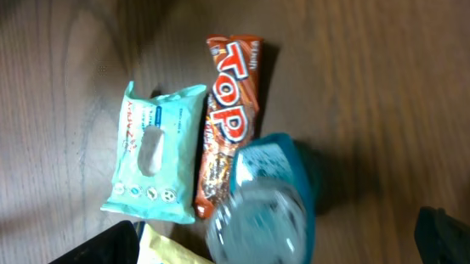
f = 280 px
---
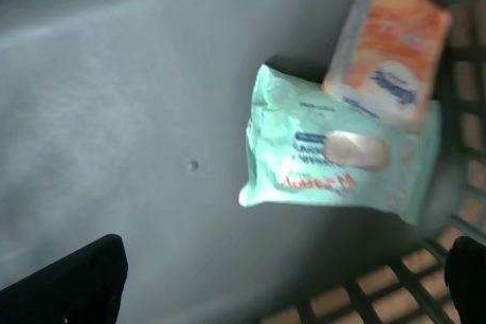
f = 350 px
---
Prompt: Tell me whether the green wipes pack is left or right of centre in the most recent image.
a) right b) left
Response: a)

